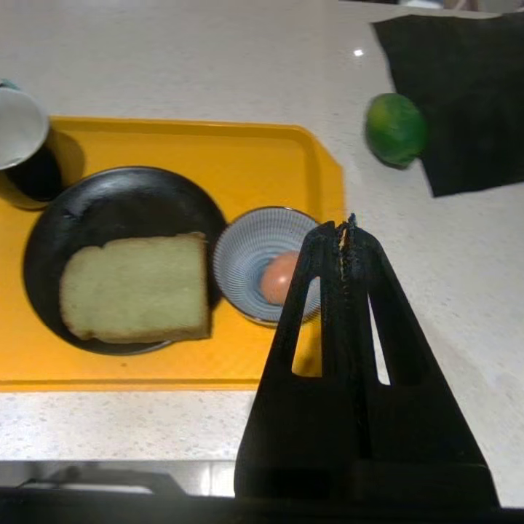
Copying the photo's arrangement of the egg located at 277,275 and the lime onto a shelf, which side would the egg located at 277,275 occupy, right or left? Left
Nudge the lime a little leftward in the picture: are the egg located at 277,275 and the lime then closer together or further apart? Closer together
